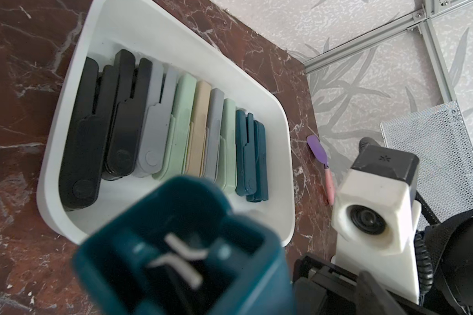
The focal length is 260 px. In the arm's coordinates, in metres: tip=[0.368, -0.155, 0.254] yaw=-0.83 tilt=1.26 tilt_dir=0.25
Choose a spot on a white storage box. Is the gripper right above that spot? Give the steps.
White storage box: pixel (127, 22)
Where the gripper would land: (23, 292)
Error right in the picture ≈ -0.014 m (as if seen from straight overhead; perspective puts the point's pixel right of the landing spot)
Error up in the picture ≈ 0.255 m
Picture right, in the arm's axes = (cos(yaw), sin(yaw)) = (cos(-0.83), sin(-0.83)) = (0.675, -0.738)
Picture up, in the arm's axes = (-sin(yaw), cos(yaw)) = (0.738, 0.675)
Move = error right × picture right + error up × picture up = -0.014 × (0.675, -0.738) + 0.255 × (0.738, 0.675) = (0.179, 0.182) m
New position = tip + move = (0.368, -0.155) + (0.179, 0.182) = (0.547, 0.027) m
Distance to move = √(0.179² + 0.182²) = 0.255 m
Lined up (within 0.02 m)? 0.255 ≥ 0.02, so no
